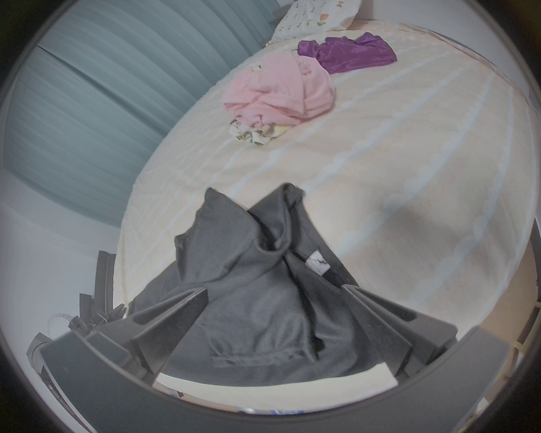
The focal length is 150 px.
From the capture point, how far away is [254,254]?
0.158 m

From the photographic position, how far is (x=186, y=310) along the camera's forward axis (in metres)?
0.065

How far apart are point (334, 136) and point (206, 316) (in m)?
0.298

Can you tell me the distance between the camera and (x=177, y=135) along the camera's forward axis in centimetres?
65.6

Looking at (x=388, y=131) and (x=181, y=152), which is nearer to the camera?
(x=388, y=131)

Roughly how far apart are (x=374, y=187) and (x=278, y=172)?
121 mm

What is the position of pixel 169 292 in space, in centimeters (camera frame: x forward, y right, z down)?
(21.4, -18.1, 13.6)

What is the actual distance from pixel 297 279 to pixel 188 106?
5.248ft

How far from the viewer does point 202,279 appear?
0.184 meters

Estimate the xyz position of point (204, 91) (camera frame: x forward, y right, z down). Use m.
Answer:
(0.982, -0.590, -1.124)

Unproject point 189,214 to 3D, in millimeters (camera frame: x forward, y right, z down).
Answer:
(283, -169, -5)

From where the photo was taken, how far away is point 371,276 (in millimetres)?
107

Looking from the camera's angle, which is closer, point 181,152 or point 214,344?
point 214,344

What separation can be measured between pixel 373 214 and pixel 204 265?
21.6 centimetres

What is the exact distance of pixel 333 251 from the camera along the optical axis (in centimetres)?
13.2

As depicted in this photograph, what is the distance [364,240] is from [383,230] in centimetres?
2.0

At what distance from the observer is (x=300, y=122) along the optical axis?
20.7 cm

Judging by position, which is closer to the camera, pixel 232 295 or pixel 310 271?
pixel 310 271

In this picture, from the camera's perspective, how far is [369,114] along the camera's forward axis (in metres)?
0.154

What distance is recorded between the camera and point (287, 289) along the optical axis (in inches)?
5.29

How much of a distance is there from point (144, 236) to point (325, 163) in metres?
0.573

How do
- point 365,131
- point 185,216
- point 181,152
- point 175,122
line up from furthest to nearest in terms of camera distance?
point 175,122, point 181,152, point 185,216, point 365,131

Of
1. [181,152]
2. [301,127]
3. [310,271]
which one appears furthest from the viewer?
[181,152]
